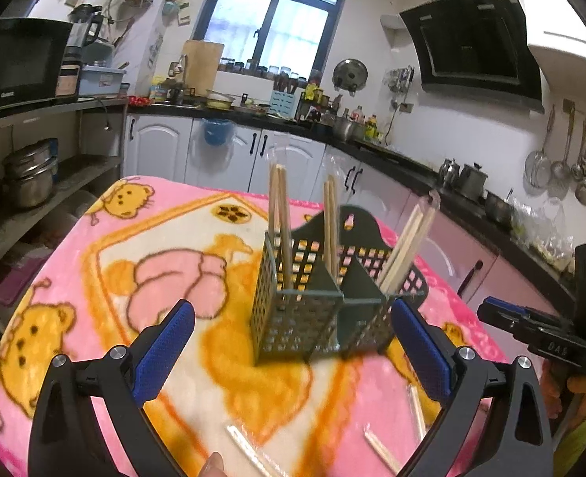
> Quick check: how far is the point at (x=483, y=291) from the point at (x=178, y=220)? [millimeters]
approximately 704 millimeters
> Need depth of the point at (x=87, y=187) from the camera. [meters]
approximately 1.00 meters
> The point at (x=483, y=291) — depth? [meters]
approximately 0.44 meters
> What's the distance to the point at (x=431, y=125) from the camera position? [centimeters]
approximately 125 centimeters
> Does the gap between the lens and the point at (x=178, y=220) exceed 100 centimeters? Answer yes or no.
no
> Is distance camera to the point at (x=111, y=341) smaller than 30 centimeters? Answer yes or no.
yes
